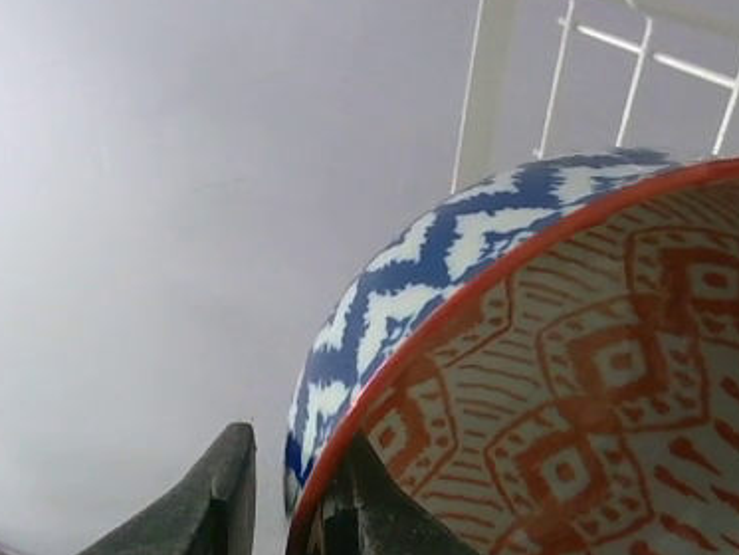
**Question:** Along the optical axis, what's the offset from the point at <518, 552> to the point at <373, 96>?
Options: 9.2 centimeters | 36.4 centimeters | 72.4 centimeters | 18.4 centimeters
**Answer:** 36.4 centimeters

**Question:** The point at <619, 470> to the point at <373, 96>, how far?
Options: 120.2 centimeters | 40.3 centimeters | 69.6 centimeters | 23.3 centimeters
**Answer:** 40.3 centimeters

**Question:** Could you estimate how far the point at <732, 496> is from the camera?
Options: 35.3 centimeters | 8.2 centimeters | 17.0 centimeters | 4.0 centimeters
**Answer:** 17.0 centimeters

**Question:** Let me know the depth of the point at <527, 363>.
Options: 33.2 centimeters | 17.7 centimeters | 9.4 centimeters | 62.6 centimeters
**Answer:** 17.7 centimeters

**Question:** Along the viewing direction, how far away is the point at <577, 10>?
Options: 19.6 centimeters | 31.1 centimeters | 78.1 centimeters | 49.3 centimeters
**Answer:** 49.3 centimeters

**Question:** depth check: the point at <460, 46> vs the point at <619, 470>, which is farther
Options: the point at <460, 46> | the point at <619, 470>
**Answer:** the point at <460, 46>

